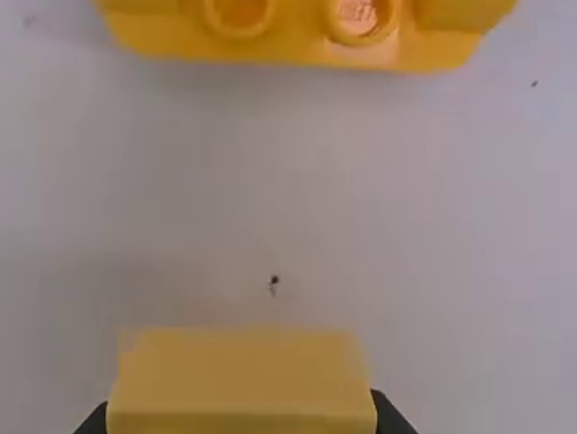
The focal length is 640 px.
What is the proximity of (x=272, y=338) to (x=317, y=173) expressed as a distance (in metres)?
0.033

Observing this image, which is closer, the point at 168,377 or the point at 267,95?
the point at 168,377

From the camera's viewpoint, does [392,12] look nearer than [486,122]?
Yes

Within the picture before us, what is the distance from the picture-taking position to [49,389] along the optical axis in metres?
0.116

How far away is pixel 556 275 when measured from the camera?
12.2 centimetres

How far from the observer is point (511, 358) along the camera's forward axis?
0.125 m

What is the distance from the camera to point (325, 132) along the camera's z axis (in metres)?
0.110

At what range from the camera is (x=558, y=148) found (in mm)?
116

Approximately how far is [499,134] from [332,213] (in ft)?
0.106

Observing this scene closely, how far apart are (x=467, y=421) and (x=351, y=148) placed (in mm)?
60

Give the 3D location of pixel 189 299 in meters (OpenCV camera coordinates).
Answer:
(-0.018, 0.015, 0.115)

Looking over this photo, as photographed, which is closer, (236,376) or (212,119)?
(236,376)

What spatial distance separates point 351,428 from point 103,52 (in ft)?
0.228

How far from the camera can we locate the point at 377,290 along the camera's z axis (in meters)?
0.119

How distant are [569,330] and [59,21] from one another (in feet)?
0.355

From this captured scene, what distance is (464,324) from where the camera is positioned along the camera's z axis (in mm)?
122

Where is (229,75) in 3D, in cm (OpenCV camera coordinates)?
(-1.0, -2.4, 10.6)

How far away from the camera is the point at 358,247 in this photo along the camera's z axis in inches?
4.57

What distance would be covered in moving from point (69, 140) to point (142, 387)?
0.155ft

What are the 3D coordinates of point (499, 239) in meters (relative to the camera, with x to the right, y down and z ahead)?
(0.038, 0.004, 0.119)

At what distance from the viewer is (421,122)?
11.2 centimetres
